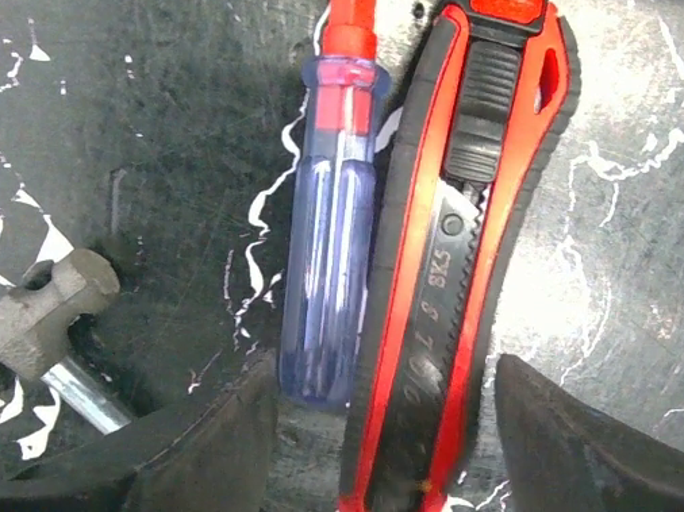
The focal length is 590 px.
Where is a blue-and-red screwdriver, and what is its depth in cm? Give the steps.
Location: (346, 80)
Edge pixels: (296, 183), (374, 189)
Size in the image = √((374 - 296)² + (189 - 183)²) = 78 px
Physical size ≈ 1.9 cm
Distance = focal length · physical size / size in the image = 590 · 1.9 / 78 = 14.4 cm
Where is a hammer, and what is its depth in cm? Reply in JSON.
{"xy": [19, 337], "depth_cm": 15.6}
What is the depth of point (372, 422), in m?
0.13
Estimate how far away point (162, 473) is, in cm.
7.5
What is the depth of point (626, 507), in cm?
6.4
